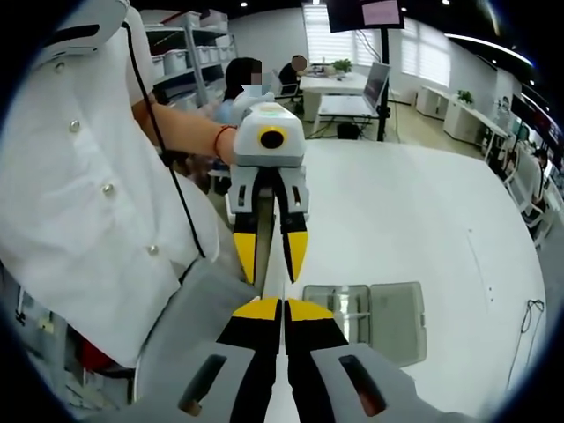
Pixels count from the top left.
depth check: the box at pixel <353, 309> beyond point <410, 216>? no
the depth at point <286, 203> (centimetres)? About 19.6 centimetres.
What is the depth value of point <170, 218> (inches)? 7.9 inches.
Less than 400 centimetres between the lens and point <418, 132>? yes
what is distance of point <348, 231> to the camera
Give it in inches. It's about 16.5 inches away.
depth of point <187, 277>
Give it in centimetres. 23.0 centimetres, roughly.
